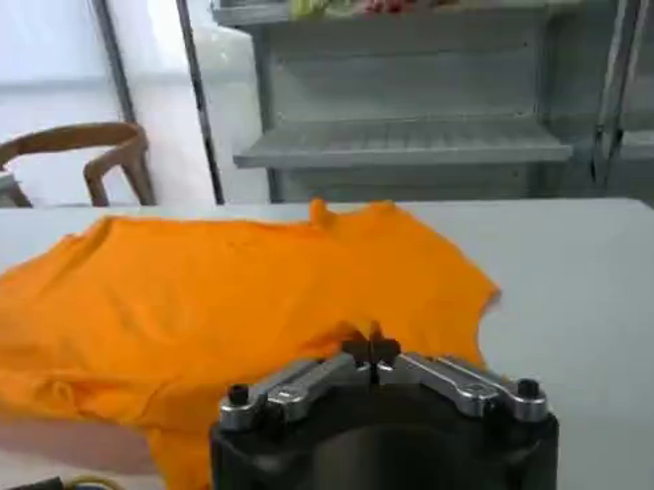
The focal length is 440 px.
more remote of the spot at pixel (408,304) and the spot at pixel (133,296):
the spot at pixel (133,296)
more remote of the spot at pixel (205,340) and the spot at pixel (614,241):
the spot at pixel (614,241)
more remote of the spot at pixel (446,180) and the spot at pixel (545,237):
the spot at pixel (446,180)
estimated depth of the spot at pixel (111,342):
39.5 cm
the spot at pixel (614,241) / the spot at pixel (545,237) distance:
7.4 cm
